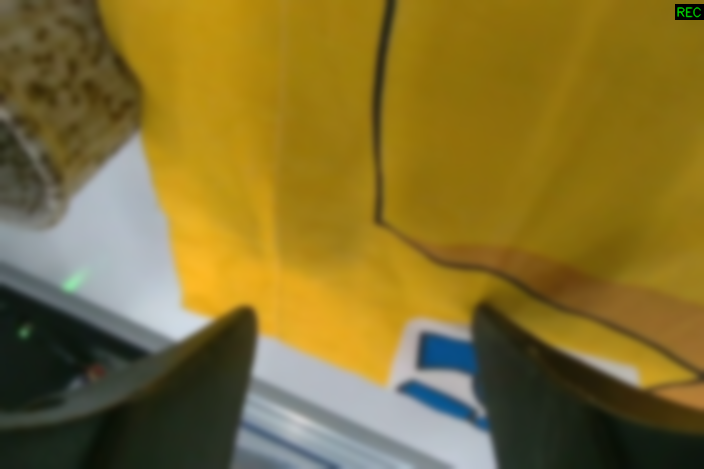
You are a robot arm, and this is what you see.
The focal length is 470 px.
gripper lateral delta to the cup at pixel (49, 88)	left: 2.4 in
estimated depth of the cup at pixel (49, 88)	3.6 in
